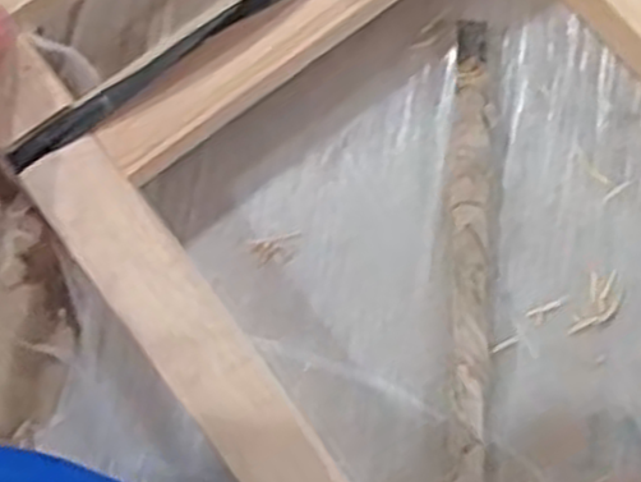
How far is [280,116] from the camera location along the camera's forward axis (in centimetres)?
59.8

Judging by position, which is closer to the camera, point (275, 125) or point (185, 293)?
point (185, 293)

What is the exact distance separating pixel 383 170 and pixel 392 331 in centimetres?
10.2

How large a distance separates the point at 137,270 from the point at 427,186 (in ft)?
0.583

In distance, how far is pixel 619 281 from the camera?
0.549m

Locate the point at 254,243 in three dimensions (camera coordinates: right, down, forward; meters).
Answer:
(-0.039, 0.002, 0.583)

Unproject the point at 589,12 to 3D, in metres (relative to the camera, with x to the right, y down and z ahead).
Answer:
(0.172, -0.147, 0.589)

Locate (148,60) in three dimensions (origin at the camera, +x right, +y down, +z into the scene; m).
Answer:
(-0.099, -0.106, 0.574)

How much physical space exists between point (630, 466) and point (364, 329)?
17.3 cm

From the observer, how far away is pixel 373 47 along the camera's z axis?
23.58 inches

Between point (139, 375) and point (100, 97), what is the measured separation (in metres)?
0.163

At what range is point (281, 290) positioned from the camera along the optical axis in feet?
1.880

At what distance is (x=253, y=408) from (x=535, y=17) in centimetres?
30.5

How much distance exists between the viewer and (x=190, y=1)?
0.632 metres

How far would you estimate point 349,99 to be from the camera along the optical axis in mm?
595

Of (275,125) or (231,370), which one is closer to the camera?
(231,370)

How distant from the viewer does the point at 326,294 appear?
56.9 centimetres

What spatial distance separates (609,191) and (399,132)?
0.136 meters

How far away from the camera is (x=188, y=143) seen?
0.570 meters

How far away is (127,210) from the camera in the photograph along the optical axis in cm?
55.9
